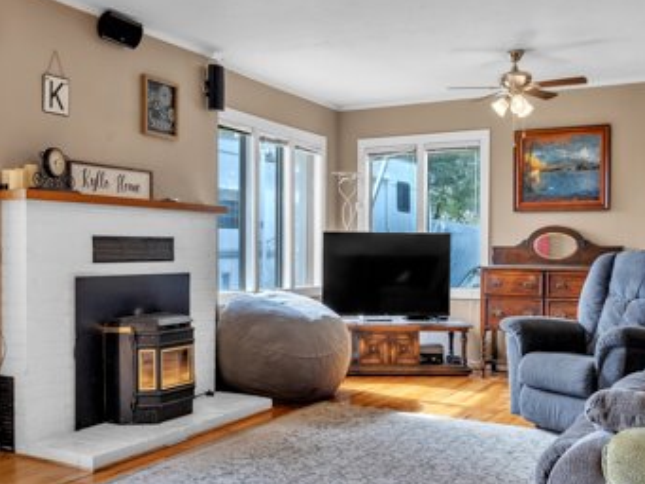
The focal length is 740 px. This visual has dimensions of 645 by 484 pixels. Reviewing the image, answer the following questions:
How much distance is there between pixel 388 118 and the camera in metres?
7.18

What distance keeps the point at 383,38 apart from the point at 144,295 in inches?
89.8

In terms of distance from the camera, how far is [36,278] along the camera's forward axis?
3822mm

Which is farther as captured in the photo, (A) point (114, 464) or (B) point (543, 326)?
(B) point (543, 326)

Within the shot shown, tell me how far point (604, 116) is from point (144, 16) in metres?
3.77

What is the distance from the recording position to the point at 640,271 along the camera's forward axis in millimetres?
4286

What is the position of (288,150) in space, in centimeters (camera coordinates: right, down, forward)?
(-30, -81, 667)

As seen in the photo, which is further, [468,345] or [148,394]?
[468,345]

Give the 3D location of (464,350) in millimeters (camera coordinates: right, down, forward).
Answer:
(1239, 953, 6407)

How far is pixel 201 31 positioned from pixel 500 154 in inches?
119

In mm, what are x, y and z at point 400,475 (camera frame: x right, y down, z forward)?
(364, 1095, 3403)

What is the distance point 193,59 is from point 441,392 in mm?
2991

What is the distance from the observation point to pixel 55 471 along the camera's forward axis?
3.48 metres

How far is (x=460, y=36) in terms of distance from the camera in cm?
492

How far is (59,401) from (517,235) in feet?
13.7

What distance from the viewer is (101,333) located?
13.7ft

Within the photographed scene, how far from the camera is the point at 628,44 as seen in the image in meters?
5.10

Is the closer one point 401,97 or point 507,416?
point 507,416

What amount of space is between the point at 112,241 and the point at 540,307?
3.50 m

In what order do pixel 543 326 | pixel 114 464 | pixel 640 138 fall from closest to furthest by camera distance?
pixel 114 464
pixel 543 326
pixel 640 138

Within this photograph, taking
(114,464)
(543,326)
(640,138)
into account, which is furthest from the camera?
(640,138)

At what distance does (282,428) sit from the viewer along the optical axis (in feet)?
14.1

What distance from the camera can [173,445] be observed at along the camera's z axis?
397cm
